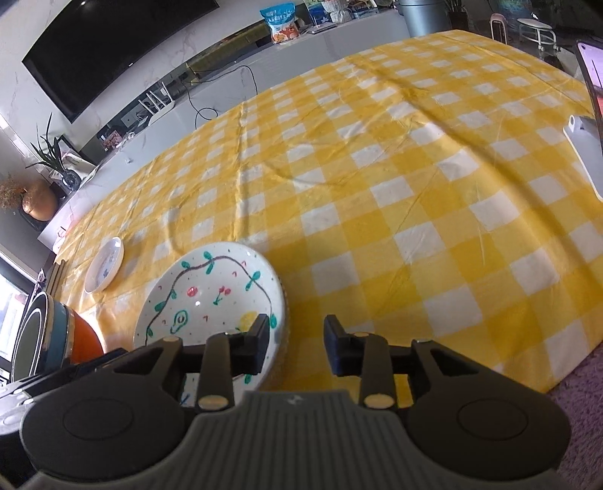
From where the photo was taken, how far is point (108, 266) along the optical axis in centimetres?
35.2

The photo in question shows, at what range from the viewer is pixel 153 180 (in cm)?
46.1

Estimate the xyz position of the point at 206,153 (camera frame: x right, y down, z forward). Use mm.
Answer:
(-144, -159, 416)

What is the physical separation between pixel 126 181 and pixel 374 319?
2.069ft

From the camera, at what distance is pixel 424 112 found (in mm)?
256

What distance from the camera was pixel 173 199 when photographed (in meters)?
0.369

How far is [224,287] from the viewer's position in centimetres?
19.7

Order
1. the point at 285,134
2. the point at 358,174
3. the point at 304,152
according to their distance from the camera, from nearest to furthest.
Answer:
the point at 358,174 → the point at 304,152 → the point at 285,134

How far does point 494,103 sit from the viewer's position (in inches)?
8.89

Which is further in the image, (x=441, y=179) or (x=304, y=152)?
(x=304, y=152)

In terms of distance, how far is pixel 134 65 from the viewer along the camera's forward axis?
1.218 m

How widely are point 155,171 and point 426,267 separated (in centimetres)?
51.1

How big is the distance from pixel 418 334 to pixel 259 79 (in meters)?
1.520

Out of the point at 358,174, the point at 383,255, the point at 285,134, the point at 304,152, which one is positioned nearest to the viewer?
the point at 383,255

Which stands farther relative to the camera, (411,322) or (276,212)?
(276,212)

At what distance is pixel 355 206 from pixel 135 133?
173.0 centimetres

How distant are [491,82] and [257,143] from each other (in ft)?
1.084

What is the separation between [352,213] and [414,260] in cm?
6.6

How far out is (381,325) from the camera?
0.161 m

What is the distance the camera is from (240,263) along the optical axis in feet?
0.638

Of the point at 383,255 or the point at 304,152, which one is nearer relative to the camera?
the point at 383,255

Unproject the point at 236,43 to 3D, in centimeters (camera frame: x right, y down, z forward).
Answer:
(-35.8, -125.1, 130.8)

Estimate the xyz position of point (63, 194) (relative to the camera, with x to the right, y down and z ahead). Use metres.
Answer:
(-1.912, -0.488, 1.684)
